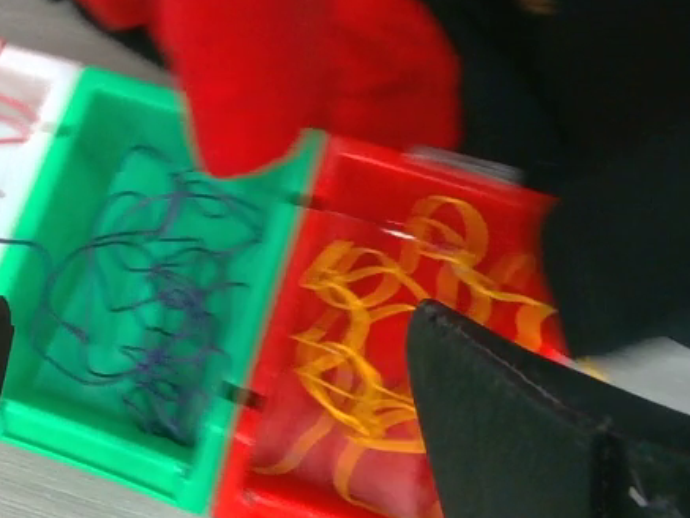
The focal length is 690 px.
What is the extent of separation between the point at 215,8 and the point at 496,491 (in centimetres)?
12.9

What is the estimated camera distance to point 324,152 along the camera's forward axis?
307 mm

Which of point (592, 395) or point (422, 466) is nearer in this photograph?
point (592, 395)

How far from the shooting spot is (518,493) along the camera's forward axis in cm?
10.3

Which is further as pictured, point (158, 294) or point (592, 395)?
point (158, 294)

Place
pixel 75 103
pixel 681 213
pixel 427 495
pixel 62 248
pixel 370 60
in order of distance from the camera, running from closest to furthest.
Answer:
pixel 681 213
pixel 75 103
pixel 62 248
pixel 427 495
pixel 370 60

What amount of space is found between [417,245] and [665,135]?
6.64 inches

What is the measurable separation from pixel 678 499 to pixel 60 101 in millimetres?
297

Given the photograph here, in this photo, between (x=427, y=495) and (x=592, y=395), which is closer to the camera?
(x=592, y=395)

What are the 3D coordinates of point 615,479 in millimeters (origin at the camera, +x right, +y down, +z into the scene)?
(28, 23, 79)

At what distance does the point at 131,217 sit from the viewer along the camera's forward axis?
0.366 meters

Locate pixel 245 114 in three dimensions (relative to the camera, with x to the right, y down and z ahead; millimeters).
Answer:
(-32, -46, 213)

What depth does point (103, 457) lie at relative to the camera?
0.304m

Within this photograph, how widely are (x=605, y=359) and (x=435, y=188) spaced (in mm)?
122

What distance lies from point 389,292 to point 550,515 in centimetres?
26.1

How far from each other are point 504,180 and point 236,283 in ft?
0.465

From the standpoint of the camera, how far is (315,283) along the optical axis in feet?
1.130

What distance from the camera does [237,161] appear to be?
0.234m

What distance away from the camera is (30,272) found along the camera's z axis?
29.3 cm

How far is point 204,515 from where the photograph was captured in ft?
1.013

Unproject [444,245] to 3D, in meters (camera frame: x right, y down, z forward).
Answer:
(0.043, -0.006, 0.326)

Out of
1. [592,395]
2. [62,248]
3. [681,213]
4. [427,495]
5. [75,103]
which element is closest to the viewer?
[592,395]

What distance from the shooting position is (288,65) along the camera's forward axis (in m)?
0.205
